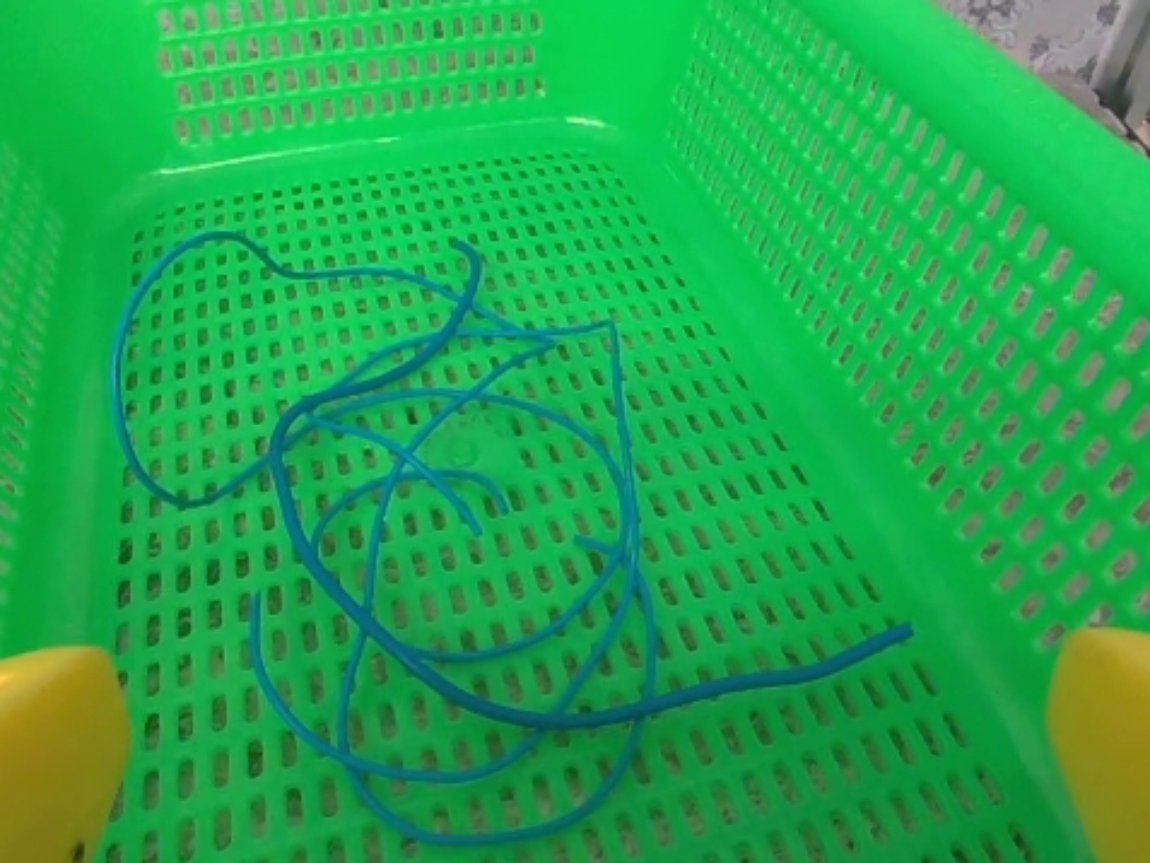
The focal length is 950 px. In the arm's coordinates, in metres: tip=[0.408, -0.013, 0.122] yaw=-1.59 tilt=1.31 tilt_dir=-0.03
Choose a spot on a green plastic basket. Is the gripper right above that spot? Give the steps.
Green plastic basket: at (888, 232)
Going straight down, the gripper lands: below the image
Gap right in the image ≈ 0.078 m
Gap up in the image ≈ 0.146 m
Image right, in the arm's axes = (cos(yaw), sin(yaw)) = (cos(-1.59), sin(-1.59)) = (-0.019, -1.000)
Image up, in the arm's axes = (-sin(yaw), cos(yaw)) = (1.000, -0.019)
Move = gap right · image right + gap up · image up = 0.078 · (-0.019, -1.000) + 0.146 · (1.000, -0.019) = (0.145, -0.081) m
Goal = tip + move = (0.408, -0.013) + (0.145, -0.081) = (0.553, -0.094) m
Length of the move = √(0.145² + (-0.081)²) = 0.166 m
Lined up (within 0.02 m)? 0.166 ≥ 0.02, so no
